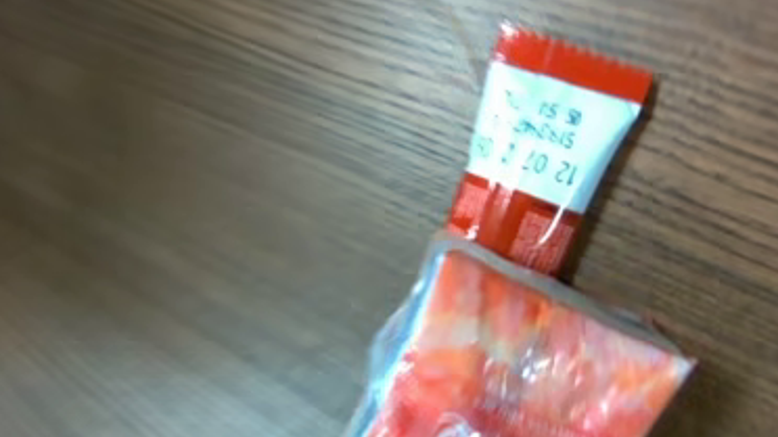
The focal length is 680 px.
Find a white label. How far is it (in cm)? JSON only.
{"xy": [548, 130], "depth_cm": 14.5}
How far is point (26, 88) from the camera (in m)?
0.249
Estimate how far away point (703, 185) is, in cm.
13.9
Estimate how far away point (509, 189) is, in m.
0.149
